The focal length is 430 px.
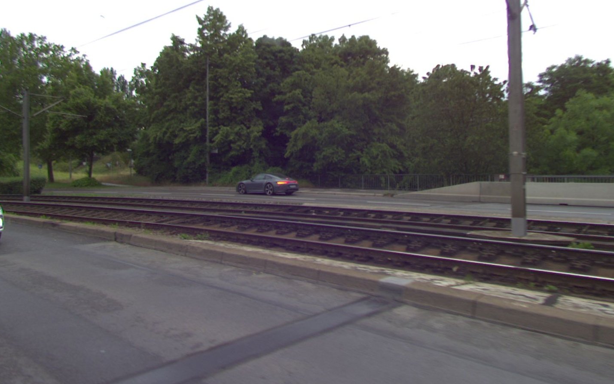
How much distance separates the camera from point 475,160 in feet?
77.2

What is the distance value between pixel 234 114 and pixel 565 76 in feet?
82.4

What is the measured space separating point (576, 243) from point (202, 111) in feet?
108

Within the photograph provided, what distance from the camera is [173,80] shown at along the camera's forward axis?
41.3m

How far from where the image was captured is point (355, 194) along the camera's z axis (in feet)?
81.8

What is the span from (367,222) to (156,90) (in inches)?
1249

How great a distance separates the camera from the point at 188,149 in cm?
3672

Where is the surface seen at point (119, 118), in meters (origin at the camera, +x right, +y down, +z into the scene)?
(-19.06, -7.31, 43.25)

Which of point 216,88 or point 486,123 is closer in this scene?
point 486,123

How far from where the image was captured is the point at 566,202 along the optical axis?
17385 mm

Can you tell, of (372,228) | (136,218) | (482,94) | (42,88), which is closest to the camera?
(372,228)

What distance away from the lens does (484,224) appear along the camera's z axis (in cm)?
1135

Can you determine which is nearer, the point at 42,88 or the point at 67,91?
the point at 67,91

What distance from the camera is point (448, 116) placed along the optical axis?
23966mm

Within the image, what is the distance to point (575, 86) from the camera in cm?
2687

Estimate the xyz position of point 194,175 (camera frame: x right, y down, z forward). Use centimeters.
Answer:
(-959, -140, 3654)

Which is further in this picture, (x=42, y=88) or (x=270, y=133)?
(x=42, y=88)

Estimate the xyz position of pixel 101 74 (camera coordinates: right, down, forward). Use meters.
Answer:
(-21.76, -12.08, 44.65)

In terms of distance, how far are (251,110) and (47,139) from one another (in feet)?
73.4

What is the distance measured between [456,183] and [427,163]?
335 centimetres

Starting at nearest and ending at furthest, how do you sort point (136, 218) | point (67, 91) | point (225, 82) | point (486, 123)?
point (136, 218) < point (486, 123) < point (225, 82) < point (67, 91)

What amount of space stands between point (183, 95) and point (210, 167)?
23.9 feet

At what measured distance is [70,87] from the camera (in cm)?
4234
